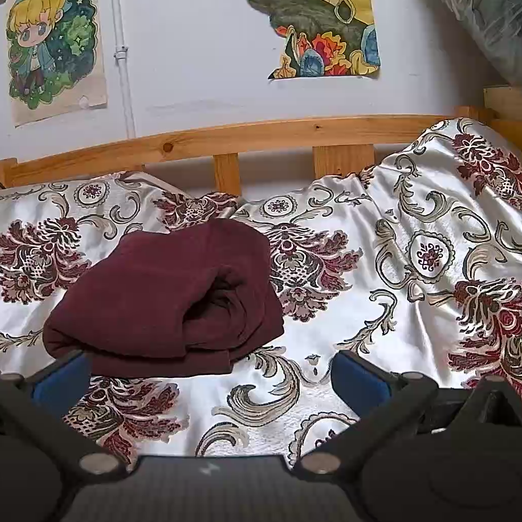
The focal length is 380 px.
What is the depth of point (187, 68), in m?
0.71
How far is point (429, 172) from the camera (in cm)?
48.0
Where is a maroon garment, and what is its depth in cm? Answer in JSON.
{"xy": [187, 301], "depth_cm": 33.3}
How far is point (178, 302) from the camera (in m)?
0.33
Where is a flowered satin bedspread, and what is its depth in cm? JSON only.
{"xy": [454, 260], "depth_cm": 36.4}
